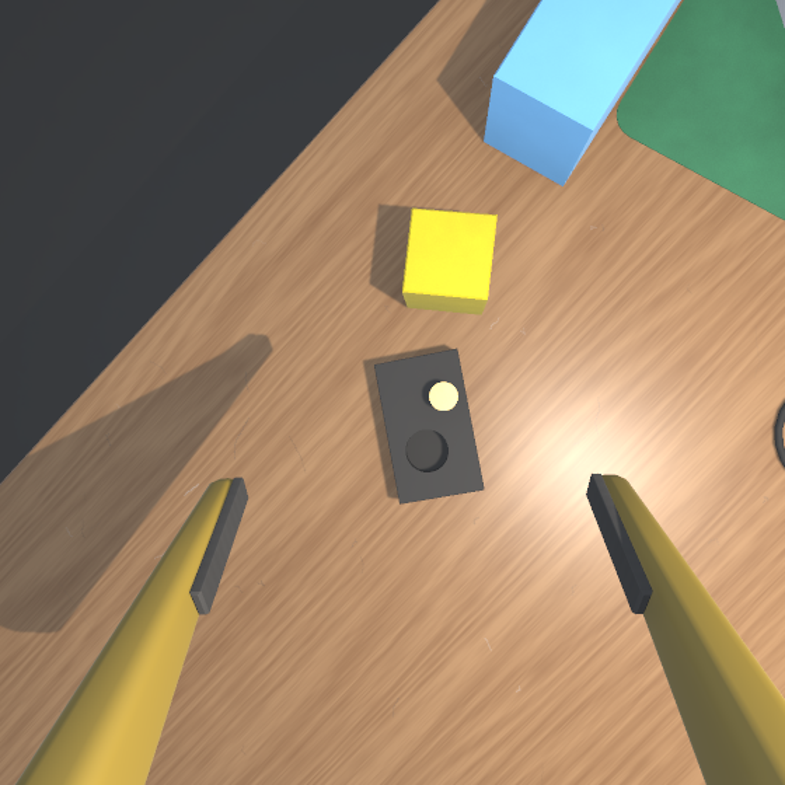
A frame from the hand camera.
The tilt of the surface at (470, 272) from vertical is 90°.
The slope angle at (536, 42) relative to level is 0°.
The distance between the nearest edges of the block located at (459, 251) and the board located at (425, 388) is 24 millimetres.
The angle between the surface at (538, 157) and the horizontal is 90°.
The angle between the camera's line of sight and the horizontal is 84°.
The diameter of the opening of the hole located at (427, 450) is 25 millimetres.
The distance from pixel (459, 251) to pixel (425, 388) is 79 millimetres.
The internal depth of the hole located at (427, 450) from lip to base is 9 millimetres.
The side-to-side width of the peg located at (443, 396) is 16 millimetres.
